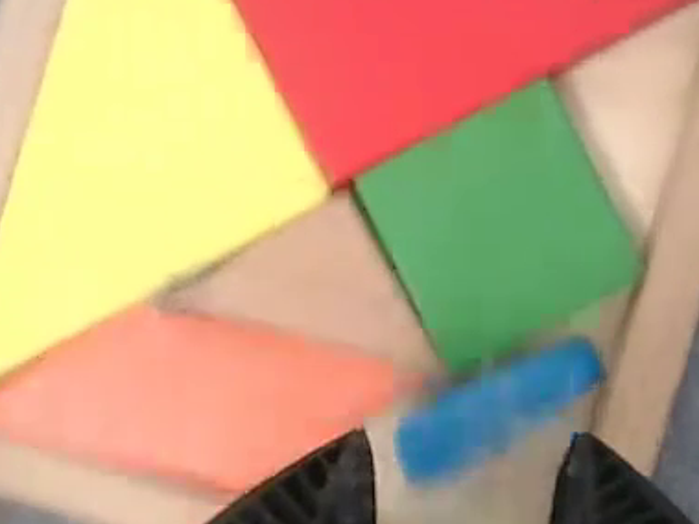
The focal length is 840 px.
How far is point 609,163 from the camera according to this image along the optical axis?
14.6cm

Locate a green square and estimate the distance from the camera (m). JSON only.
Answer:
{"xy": [497, 218], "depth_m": 0.146}

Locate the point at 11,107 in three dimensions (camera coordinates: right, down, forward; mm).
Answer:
(-59, -27, 155)

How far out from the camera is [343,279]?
149mm

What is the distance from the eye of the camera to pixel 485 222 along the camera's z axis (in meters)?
0.15

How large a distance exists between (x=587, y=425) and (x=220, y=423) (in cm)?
6.5

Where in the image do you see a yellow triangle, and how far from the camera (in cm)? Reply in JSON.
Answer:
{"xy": [137, 163], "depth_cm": 15.2}

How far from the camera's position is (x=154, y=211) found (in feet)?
0.50

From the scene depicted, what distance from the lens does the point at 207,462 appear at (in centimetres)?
15.0

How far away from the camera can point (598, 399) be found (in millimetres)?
144

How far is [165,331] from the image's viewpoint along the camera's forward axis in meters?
0.15

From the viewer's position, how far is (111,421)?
0.15 m

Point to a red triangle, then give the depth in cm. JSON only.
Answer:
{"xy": [404, 6], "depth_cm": 14.9}

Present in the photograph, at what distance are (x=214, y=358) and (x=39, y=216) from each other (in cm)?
3.9

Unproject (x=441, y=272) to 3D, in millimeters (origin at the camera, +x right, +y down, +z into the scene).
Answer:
(16, 2, 146)

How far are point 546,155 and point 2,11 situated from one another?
0.10 metres

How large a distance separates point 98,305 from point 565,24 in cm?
9.5
